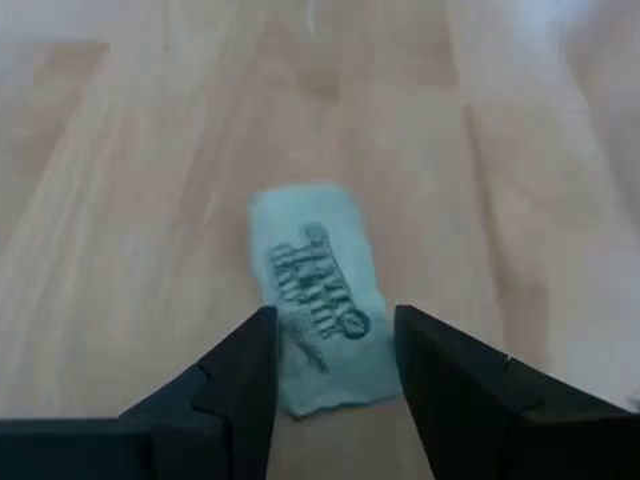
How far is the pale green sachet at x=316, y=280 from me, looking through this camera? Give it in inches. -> Depth: 4.6 inches.
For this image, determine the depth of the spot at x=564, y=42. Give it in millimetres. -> The spot at x=564, y=42 sits about 206 millimetres away.
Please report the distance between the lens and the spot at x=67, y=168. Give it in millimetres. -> That's 140 millimetres.
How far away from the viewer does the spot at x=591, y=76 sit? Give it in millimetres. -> 192 millimetres.
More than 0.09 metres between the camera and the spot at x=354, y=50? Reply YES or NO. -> YES
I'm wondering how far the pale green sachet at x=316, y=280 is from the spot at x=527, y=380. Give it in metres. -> Roughly 0.060 metres in a straight line.
